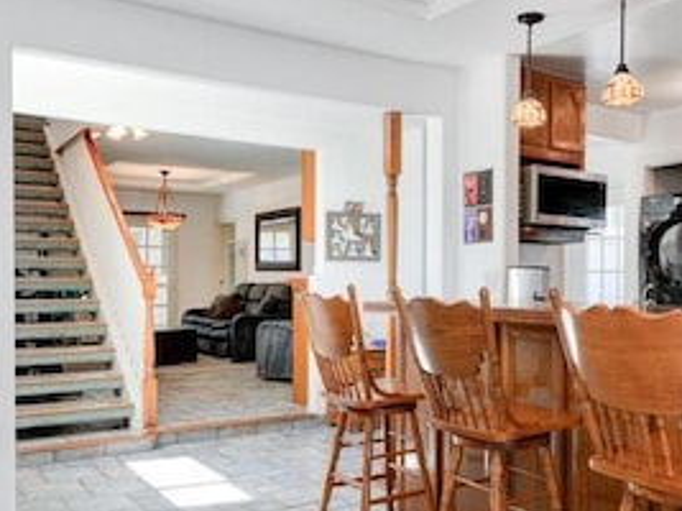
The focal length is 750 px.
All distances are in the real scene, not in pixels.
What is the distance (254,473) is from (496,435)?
2603 mm

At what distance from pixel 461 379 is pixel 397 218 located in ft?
9.82

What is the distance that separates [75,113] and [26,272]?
1.83m

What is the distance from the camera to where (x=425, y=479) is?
3.02 m

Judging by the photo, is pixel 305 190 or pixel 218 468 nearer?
pixel 218 468

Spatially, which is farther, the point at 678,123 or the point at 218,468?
the point at 678,123

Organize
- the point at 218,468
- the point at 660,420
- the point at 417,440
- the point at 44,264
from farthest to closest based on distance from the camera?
the point at 44,264, the point at 218,468, the point at 417,440, the point at 660,420

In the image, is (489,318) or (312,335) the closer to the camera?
(489,318)

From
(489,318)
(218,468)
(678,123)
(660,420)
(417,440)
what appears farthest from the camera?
(678,123)

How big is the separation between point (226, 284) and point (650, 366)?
1195 centimetres

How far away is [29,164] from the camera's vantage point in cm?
802

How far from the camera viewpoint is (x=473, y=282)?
4458 mm

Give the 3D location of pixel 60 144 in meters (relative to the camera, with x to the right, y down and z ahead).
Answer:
(-2.70, -1.07, 7.94)

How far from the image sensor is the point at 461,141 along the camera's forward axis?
4.56 meters

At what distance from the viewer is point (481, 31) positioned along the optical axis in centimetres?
386

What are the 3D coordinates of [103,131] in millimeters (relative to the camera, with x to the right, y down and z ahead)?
(-2275, -1197, 7898)

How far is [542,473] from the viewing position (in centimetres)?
266

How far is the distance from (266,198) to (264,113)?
16.6 ft

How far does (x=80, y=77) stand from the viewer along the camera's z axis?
5.67 meters

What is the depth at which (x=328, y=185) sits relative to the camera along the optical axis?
21.8ft

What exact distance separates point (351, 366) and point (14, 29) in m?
1.94

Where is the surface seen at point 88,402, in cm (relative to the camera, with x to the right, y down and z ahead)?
(-180, 109, 572)

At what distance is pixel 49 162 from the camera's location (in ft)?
26.5
